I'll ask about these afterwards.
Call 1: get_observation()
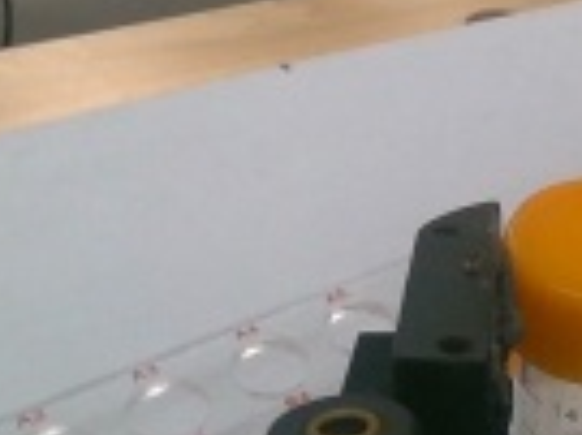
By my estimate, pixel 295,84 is four hundred forty-four millimetres from the camera.
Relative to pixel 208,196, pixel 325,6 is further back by one hundred seventy-one millimetres.
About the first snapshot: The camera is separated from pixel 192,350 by two hundred nineteen millimetres.
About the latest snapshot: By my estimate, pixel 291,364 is two hundred sixteen millimetres from the camera.
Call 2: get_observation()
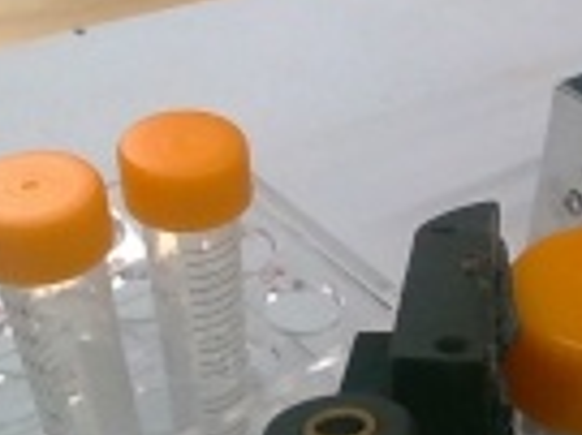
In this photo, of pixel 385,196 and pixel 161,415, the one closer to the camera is pixel 161,415.
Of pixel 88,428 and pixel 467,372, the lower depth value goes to pixel 467,372.
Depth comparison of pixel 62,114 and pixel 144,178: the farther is pixel 62,114.
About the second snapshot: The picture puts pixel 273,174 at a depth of three hundred sixty-seven millimetres.
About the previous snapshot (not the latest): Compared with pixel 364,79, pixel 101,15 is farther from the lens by one thousand four hundred ninety-eight millimetres.
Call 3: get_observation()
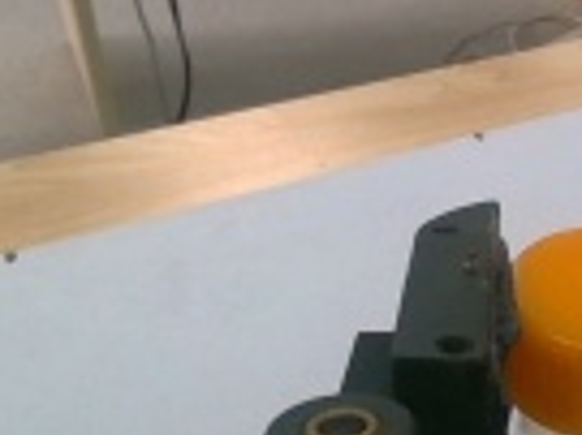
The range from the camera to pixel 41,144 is one thousand eight hundred thirty-one millimetres.
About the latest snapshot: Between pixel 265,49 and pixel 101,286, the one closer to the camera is pixel 101,286.
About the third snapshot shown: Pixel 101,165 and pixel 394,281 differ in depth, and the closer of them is pixel 394,281.
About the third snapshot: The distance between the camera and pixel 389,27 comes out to two thousand one hundred seventeen millimetres.
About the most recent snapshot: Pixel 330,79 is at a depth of one thousand nine hundred thirty-two millimetres.
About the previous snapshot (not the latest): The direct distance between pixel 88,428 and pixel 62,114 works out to two hundred forty-six millimetres.
